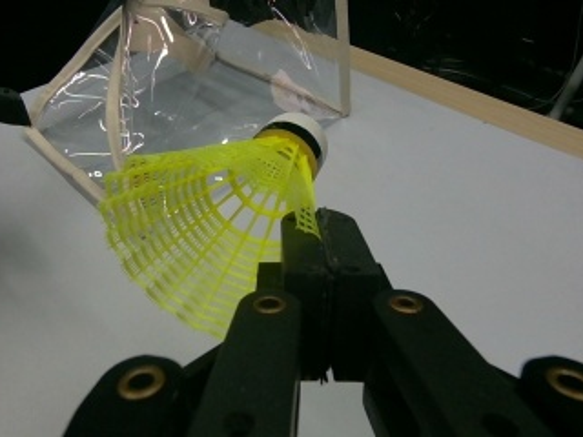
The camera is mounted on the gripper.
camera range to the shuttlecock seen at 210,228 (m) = 0.135
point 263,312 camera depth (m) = 0.069
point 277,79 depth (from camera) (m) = 0.453
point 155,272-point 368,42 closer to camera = point 155,272
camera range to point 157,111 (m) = 0.380
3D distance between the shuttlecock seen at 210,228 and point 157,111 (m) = 0.286
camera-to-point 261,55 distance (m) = 0.480
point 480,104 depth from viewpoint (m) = 0.478
